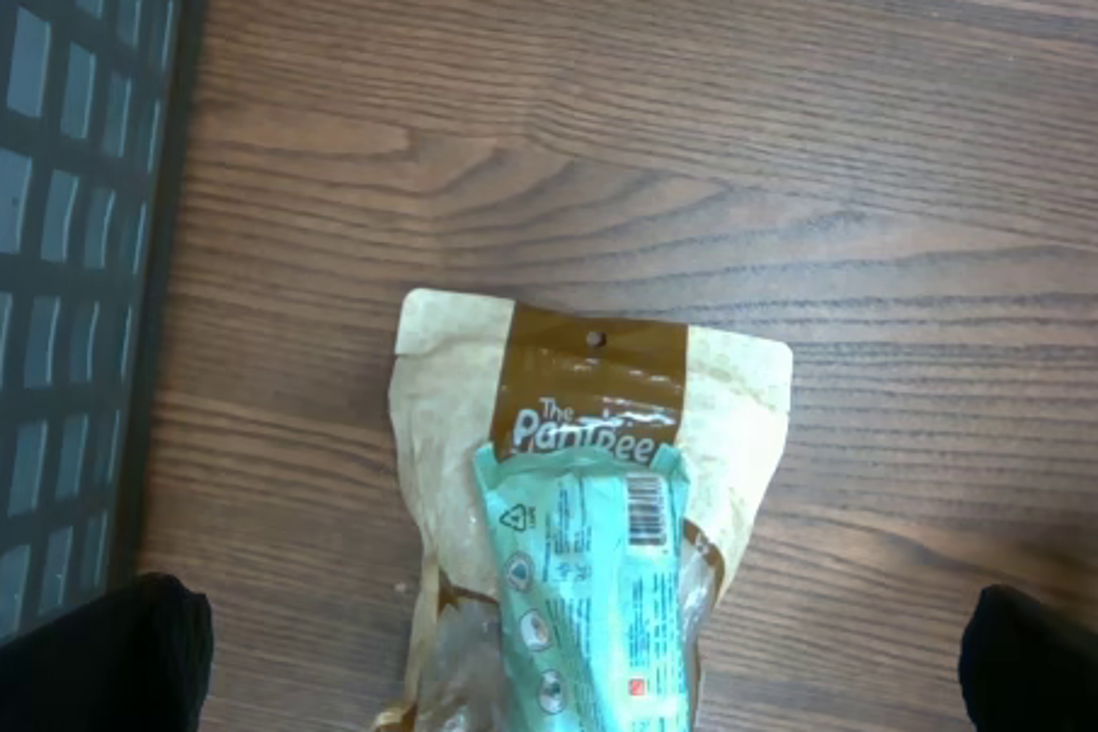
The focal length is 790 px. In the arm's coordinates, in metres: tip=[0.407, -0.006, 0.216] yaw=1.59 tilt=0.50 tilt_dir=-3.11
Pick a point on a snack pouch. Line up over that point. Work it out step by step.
Snack pouch: pixel (529, 379)
Where the gripper would land: (577, 461)
Offset right in the picture ≈ -0.017 m
Offset up in the picture ≈ 0.028 m
Picture right, in the arm's axes = (cos(yaw), sin(yaw)) = (cos(1.59), sin(1.59)) = (-0.019, 1.000)
Picture up, in the arm's axes = (-sin(yaw), cos(yaw)) = (-1.000, -0.019)
Move = offset right × picture right + offset up × picture up = -0.017 × (-0.019, 1.000) + 0.028 × (-1.000, -0.019) = (-0.028, -0.018) m
Goal = tip + move = (0.407, -0.006) + (-0.028, -0.018) = (0.379, -0.024) m
Distance to move = √((-0.028)² + (-0.018)²) = 0.033 m
Already lined up (within 0.02 m)? 0.033 ≥ 0.02, so no
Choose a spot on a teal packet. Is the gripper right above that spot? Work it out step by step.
Teal packet: pixel (582, 507)
Where the gripper would land: (577, 461)
Offset right in the picture ≈ 0.003 m
Offset up in the picture ≈ -0.015 m
Picture right, in the arm's axes = (cos(yaw), sin(yaw)) = (cos(1.59), sin(1.59)) = (-0.019, 1.000)
Picture up, in the arm's axes = (-sin(yaw), cos(yaw)) = (-1.000, -0.019)
Move = offset right × picture right + offset up × picture up = 0.003 × (-0.019, 1.000) + (-0.015) × (-1.000, -0.019) = (0.015, 0.003) m
Goal = tip + move = (0.407, -0.006) + (0.015, 0.003) = (0.422, -0.003) m
Distance to move = √(0.015² + 0.003²) = 0.015 m
Lined up (within 0.02 m)? 0.015 < 0.02, so yes
